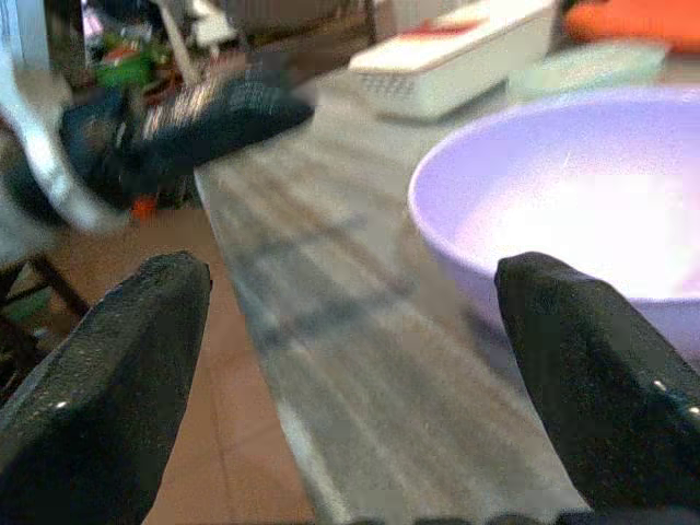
**Question:** Please tell me the depth of pixel (41, 208) as seen from the camera.
1. 13.2cm
2. 18.8cm
**Answer:** 2

**Question:** distance from camera to pixel (359, 69)?
1. 42.9cm
2. 25.8cm
3. 71.1cm
**Answer:** 1

**Question:** Which has more distance from the camera: pixel (350, 482) or pixel (621, 146)?
1. pixel (621, 146)
2. pixel (350, 482)
**Answer:** 1

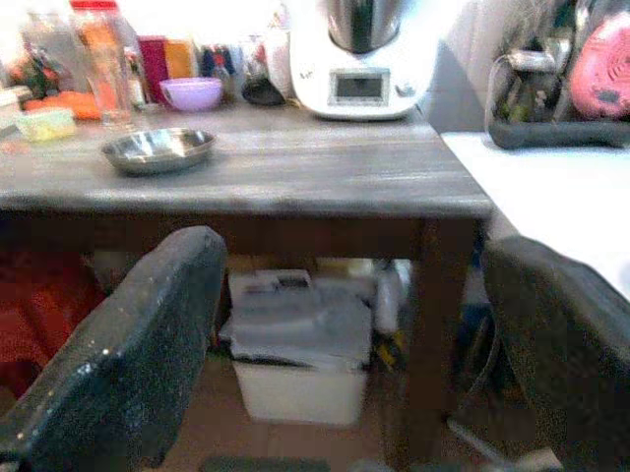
**Question:** Please tell me the depth of pixel (249, 408) as seen from the camera.
1. 102.0cm
2. 191.9cm
**Answer:** 1

**Question:** distance from camera to pixel (393, 94)?
1. 158.9cm
2. 76.5cm
3. 36.8cm
4. 17.7cm
**Answer:** 2

**Question:** Which has more distance from the camera: pixel (279, 302) or pixel (324, 223)?
1. pixel (279, 302)
2. pixel (324, 223)
**Answer:** 1

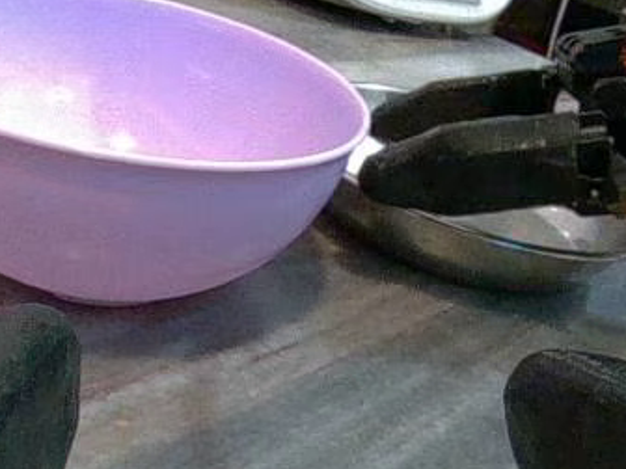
**Question:** Please tell me the depth of pixel (364, 168) as seen from the camera.
1. 9.0cm
2. 25.6cm
3. 12.8cm
4. 18.1cm
**Answer:** 2

**Question:** distance from camera to pixel (239, 131)?
1. 26.6cm
2. 3.7cm
3. 13.8cm
4. 7.1cm
**Answer:** 1

**Question:** Which has more distance from the camera: pixel (610, 107) or pixel (172, 399)?
1. pixel (610, 107)
2. pixel (172, 399)
**Answer:** 1

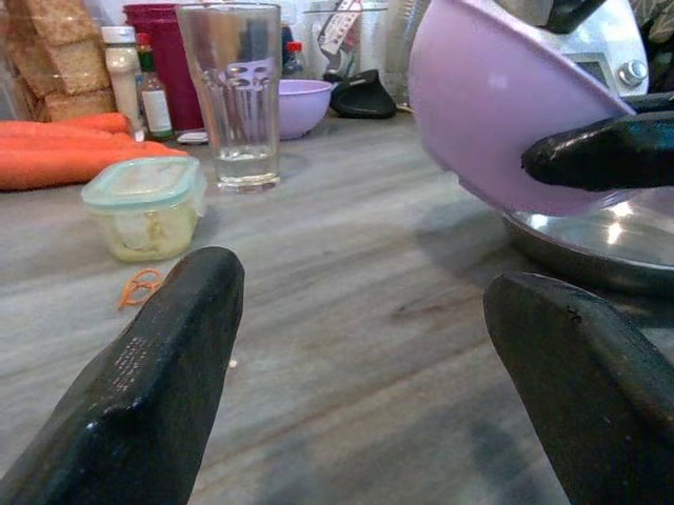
**Question:** Please tell me the depth of pixel (187, 204) as seen from the camera.
1. 26.6cm
2. 38.0cm
**Answer:** 1

**Question:** distance from camera to pixel (397, 86)?
1. 111.9cm
2. 74.2cm
3. 168.6cm
**Answer:** 2

**Question:** Which has more distance from the camera: pixel (45, 350) or pixel (228, 32)?
1. pixel (45, 350)
2. pixel (228, 32)
**Answer:** 2

